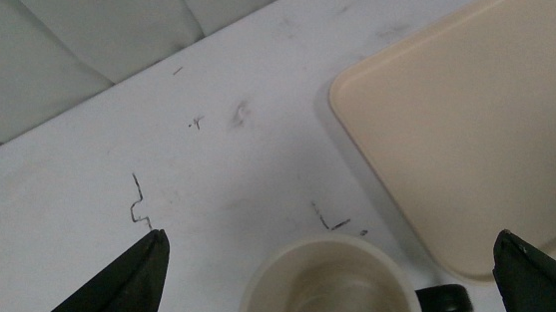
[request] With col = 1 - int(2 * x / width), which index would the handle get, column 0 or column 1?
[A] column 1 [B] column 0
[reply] [B] column 0
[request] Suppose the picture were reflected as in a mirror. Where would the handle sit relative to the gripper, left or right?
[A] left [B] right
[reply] [A] left
